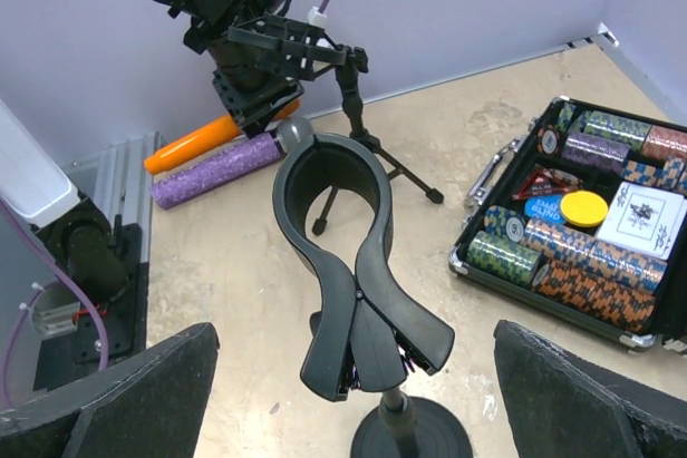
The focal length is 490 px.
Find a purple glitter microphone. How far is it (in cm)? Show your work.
Position in the image: (248, 156)
Edge pixels: (155, 201), (311, 125)
Span in the image = sqrt((311 - 155)^2 + (201 - 125)^2) = 174 px
Actual span ≈ 23.9 cm
Depth = focal length * actual span / span in the image = 490 * 23.9 / 174 = 67.3 cm
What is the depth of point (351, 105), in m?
0.495
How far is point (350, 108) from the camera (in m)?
0.499
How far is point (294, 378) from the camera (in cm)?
50.6
